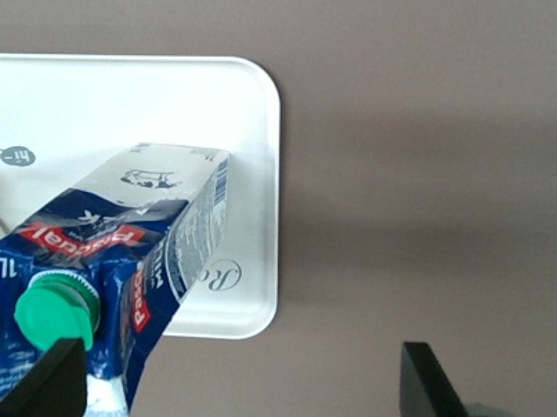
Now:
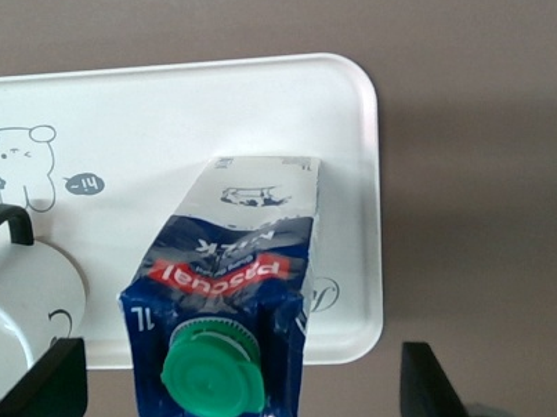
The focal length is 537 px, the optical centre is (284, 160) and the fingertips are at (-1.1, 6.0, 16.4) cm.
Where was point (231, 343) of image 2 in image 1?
[71, 292]
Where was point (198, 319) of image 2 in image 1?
[50, 271]
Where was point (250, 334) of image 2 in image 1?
[91, 288]
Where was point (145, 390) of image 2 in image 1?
[2, 325]
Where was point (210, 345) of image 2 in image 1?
[54, 292]
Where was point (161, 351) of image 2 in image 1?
[18, 295]
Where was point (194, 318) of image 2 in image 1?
[47, 270]
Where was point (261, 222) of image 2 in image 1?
[146, 201]
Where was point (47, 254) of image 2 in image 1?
out of view
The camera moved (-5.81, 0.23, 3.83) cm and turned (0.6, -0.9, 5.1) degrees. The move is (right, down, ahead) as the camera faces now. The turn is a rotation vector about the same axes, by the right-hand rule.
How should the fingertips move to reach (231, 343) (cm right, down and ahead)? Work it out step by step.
In image 1: (71, 292)
Lens distortion: small
With the camera's turn undone = (71, 292) rotated by (-0.6, 0.9, -5.1) degrees = (93, 315)
Parallax in x = 93 − 231 = -138 px
Pixels from centre = 93 − 284 = -191 px
Depth = (focal length × move right − pixels from centre × move ahead) / parallax = (537 × (-5.81) − (-191) × 3.83) / (-138) = (-3119.97 − (-731.53)) / (-138) = -2388.44 / (-138) = 17.3 cm
Right of the camera = (x − centre x) × depth / focal length = (231 − 284) × 17.3 / 537 = -1.7 cm
Down from the camera = (y − centre y) × depth / focal length = (343 − 160) × 17.3 / 537 = 5.9 cm
Offset = (right, down, depth) − fingertips = (-1.7, 5.9, 17.3) − (-1.1, 6.0, 16.4) = (-0.6, -0.1, 0.9) cm
Between the fingers? maybe
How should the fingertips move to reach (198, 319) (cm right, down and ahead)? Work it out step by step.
In image 1: (50, 271)
Lens distortion: small
With the camera's turn undone = (50, 271) rotated by (-0.6, 0.9, -5.1) degrees = (70, 296)
Parallax in x = 70 − 198 = -128 px
Pixels from centre = 70 − 284 = -214 px
Depth = (focal length × move right − pixels from centre × move ahead) / parallax = (537 × (-5.81) − (-214) × 3.83) / (-128) = (-3119.97 − (-819.62)) / (-128) = -2300.35 / (-128) = 18.0 cm
Right of the camera = (x − centre x) × depth / focal length = (198 − 284) × 18.0 / 537 = -2.9 cm
Down from the camera = (y − centre y) × depth / focal length = (319 − 160) × 18.0 / 537 = 5.3 cm
Offset = (right, down, depth) − fingertips = (-2.9, 5.3, 18.0) − (-1.1, 6.0, 16.4) = (-1.8, -0.7, 1.6) cm
Between the fingers? no
